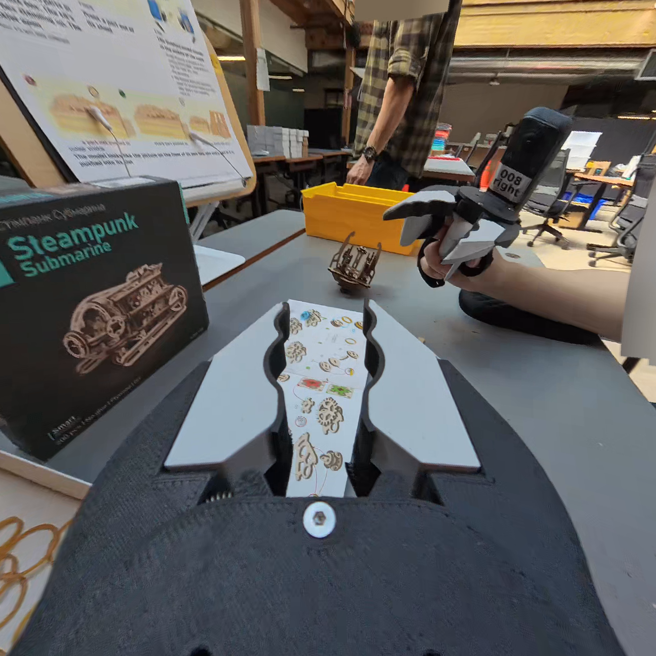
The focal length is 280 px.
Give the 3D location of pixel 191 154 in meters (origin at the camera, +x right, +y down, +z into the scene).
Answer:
(-0.193, -0.245, 0.387)

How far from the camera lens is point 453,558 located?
4.5 centimetres

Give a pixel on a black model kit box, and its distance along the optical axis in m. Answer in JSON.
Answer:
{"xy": [96, 301], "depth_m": 0.214}

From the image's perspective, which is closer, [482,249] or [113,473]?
[113,473]

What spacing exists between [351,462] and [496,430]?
17.1 centimetres

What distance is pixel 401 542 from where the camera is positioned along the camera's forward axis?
4.7 cm

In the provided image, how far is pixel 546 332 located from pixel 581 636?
0.45 meters

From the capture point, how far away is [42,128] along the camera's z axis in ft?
0.82

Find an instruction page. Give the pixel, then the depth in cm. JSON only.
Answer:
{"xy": [117, 89], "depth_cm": 30.8}

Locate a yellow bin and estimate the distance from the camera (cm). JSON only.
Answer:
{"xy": [355, 213], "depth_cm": 62.4}

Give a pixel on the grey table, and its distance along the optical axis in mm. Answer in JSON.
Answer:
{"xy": [547, 403], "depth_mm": 291}

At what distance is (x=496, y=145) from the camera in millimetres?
2737

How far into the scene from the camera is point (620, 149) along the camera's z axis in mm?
4306

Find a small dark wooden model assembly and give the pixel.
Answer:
[353, 264]

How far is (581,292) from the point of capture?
1.198ft

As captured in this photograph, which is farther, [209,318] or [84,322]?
[209,318]

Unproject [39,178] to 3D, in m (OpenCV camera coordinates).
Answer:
(-0.262, -0.136, 0.250)

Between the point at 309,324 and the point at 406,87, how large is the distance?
1220 millimetres

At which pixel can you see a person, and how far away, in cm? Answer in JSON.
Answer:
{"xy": [397, 89], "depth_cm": 108.0}

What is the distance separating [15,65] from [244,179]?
257 mm

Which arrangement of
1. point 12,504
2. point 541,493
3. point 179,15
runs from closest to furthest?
point 541,493 → point 12,504 → point 179,15

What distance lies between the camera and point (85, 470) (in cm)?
20.5

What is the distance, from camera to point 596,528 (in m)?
0.20
